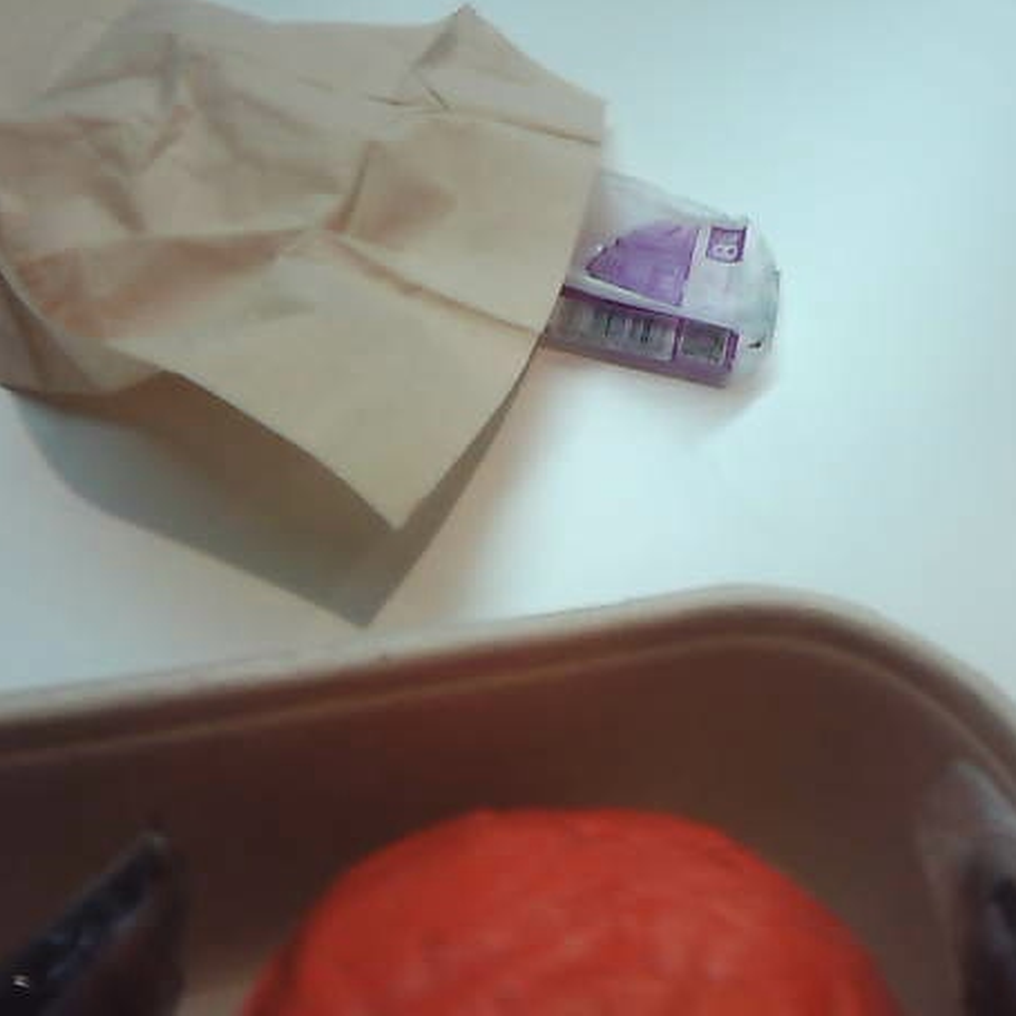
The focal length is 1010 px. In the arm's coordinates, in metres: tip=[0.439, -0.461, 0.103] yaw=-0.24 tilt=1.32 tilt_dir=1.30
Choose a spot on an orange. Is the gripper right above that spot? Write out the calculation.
Orange: at (570, 923)
Where the gripper would land: (556, 888)
Offset right in the image ≈ 0.000 m
Offset up in the image ≈ -0.006 m
Image right, in the arm's axes = (cos(yaw), sin(yaw)) = (cos(-0.24), sin(-0.24)) = (0.971, -0.238)
Image up, in the arm's axes = (-sin(yaw), cos(yaw)) = (0.238, 0.971)
Move = offset right · image right + offset up · image up = 0.000 · (0.971, -0.238) + (-0.006) · (0.238, 0.971) = (-0.001, -0.006) m
New position = tip + move = (0.439, -0.461) + (-0.001, -0.006) = (0.438, -0.467) m
Distance to move = √((-0.001)² + (-0.006)²) = 0.006 m
Lined up (within 0.02 m)? 0.006 < 0.02, so yes
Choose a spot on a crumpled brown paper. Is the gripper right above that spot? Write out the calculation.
Crumpled brown paper: at (237, 233)
Where the gripper would land: (556, 888)
Offset right in the image ≈ -0.076 m
Offset up in the image ≈ 0.141 m
Image right, in the arm's axes = (cos(yaw), sin(yaw)) = (cos(-0.24), sin(-0.24)) = (0.971, -0.238)
Image up, in the arm's axes = (-sin(yaw), cos(yaw)) = (0.238, 0.971)
Move = offset right · image right + offset up · image up = -0.076 · (0.971, -0.238) + 0.141 · (0.238, 0.971) = (-0.040, 0.155) m
New position = tip + move = (0.439, -0.461) + (-0.040, 0.155) = (0.399, -0.306) m
Distance to move = √((-0.040)² + 0.155²) = 0.160 m
Lined up (within 0.02 m)? 0.160 ≥ 0.02, so no
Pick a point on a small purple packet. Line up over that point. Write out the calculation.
Small purple packet: at (664, 298)
Where the gripper would land: (556, 888)
Offset right in the image ≈ 0.014 m
Offset up in the image ≈ 0.168 m
Image right, in the arm's axes = (cos(yaw), sin(yaw)) = (cos(-0.24), sin(-0.24)) = (0.971, -0.238)
Image up, in the arm's axes = (-sin(yaw), cos(yaw)) = (0.238, 0.971)
Move = offset right · image right + offset up · image up = 0.014 · (0.971, -0.238) + 0.168 · (0.238, 0.971) = (0.054, 0.160) m
New position = tip + move = (0.439, -0.461) + (0.054, 0.160) = (0.493, -0.301) m
Distance to move = √(0.054² + 0.160²) = 0.169 m
Lined up to begin with (within 0.02 m)? 0.169 ≥ 0.02, so no
